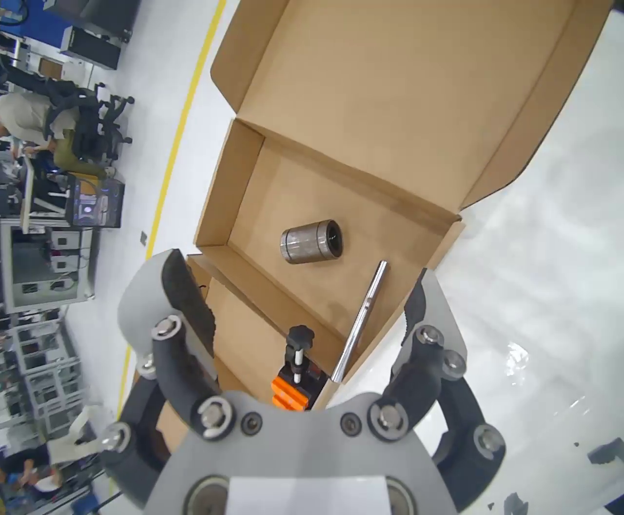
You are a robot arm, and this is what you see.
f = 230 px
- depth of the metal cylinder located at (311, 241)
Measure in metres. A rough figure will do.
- ~0.28 m
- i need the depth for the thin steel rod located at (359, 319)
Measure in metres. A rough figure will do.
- ~0.28 m
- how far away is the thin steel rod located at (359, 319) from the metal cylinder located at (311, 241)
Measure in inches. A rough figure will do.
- ~4 in
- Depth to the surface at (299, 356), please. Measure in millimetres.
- ~283 mm
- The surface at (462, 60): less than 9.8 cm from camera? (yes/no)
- No
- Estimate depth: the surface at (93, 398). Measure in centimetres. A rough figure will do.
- ~336 cm
